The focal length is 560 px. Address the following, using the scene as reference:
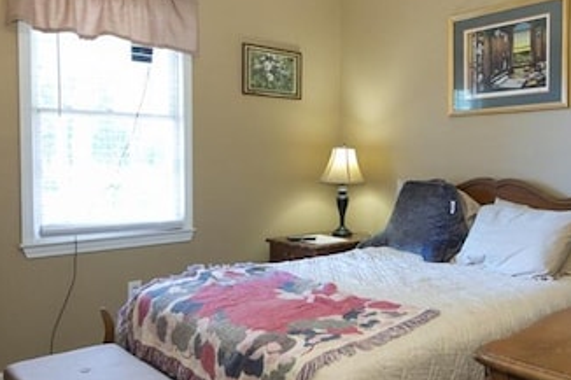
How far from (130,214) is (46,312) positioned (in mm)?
718

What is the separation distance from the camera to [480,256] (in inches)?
113

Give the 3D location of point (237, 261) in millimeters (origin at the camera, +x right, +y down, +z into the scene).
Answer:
(-326, 505, 4004)

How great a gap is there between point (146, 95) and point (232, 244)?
3.77ft

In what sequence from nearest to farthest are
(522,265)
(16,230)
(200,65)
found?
(522,265), (16,230), (200,65)

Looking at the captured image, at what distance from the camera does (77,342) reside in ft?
11.2

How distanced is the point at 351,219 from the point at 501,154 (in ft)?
4.67

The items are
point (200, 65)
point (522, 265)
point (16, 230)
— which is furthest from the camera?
point (200, 65)

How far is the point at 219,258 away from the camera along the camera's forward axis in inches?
155

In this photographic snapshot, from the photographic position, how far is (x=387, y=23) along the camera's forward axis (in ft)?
13.5

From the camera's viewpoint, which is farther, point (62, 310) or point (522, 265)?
point (62, 310)

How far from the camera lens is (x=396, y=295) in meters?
2.32

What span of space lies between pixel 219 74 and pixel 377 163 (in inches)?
52.2

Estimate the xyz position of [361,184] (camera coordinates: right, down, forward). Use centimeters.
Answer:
(61, -4, 438)

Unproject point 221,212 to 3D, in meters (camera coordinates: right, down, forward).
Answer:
(-0.43, 0.16, 3.94)

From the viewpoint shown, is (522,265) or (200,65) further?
(200,65)

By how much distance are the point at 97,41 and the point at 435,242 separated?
228 centimetres

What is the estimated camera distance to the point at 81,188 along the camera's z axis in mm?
3411

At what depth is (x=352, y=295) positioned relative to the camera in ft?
7.55

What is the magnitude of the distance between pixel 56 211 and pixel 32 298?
0.50 metres

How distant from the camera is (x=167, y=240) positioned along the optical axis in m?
3.72

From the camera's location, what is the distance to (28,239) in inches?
127

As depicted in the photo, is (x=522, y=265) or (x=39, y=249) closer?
(x=522, y=265)
